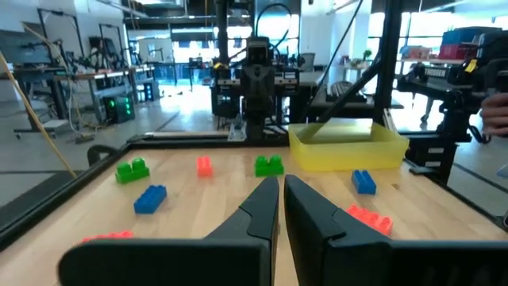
(1) Relative to the orange block at pixel 378,222, which way is the blue block at pixel 147,203 in the photo: right or left?
Solution: left
(2) Which vertical direction in the image leads the gripper away from the orange block at pixel 378,222?
Solution: up
